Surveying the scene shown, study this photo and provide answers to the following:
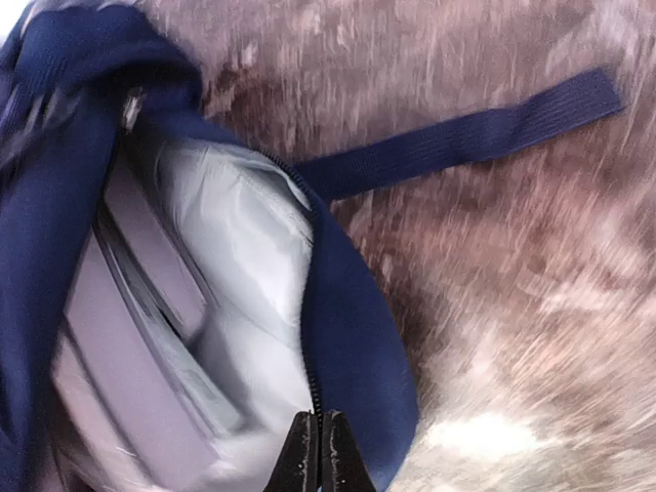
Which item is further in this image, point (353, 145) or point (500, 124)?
point (353, 145)

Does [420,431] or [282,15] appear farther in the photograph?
[282,15]

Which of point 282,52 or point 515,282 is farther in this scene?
point 282,52

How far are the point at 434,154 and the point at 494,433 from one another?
0.151 m

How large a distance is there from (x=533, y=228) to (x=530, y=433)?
0.107 metres

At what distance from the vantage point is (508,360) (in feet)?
0.495

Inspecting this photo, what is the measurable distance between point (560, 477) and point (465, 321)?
0.112 metres

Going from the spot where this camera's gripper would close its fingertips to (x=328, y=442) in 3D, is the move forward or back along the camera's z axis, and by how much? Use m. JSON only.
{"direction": "back", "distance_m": 0.019}

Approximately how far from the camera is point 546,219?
140mm

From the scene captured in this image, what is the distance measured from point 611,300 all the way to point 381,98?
158mm

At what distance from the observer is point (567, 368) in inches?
5.33

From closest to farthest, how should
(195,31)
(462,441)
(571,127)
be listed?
(571,127)
(462,441)
(195,31)

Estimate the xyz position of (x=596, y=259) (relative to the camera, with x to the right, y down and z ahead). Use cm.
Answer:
(12.9, 0.6, 12.8)

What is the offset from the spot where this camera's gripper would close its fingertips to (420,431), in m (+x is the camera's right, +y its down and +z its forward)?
(0.057, 0.052, 0.081)

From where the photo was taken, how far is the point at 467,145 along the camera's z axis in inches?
6.15

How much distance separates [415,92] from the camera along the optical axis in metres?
0.168

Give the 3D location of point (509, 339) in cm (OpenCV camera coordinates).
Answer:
(9.4, 4.6, 15.1)

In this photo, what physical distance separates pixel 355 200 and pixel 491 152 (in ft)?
0.252

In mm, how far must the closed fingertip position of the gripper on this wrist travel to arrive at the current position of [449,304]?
100

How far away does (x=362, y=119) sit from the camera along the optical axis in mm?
185

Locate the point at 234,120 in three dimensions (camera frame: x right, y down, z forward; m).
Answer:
(-0.060, -0.089, 0.232)

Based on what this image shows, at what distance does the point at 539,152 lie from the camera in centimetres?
14.0

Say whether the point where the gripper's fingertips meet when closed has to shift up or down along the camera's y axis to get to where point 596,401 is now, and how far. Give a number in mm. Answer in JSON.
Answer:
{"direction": "down", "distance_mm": 26}

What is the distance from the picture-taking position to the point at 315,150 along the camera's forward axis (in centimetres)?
20.0

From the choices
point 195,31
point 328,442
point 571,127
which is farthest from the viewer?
point 195,31

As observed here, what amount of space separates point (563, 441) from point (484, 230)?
123 mm

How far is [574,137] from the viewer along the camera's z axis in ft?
0.426
